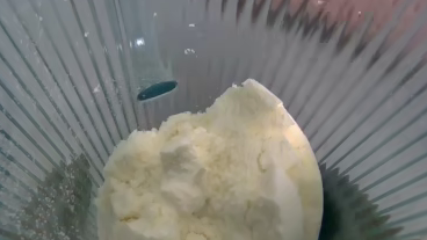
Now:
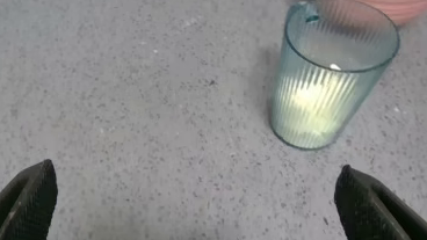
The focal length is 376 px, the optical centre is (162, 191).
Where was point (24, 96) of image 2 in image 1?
out of view
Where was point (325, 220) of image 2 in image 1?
out of view
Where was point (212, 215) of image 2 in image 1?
out of view
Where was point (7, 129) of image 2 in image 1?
out of view
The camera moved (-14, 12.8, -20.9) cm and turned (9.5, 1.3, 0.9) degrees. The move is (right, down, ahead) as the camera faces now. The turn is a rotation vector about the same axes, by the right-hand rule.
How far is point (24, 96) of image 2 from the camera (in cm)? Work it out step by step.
In image 1: out of view, so can't triangulate
Depth ≈ 42.3 cm
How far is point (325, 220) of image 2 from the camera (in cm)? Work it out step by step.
In image 1: out of view, so can't triangulate
Depth ≈ 32.6 cm
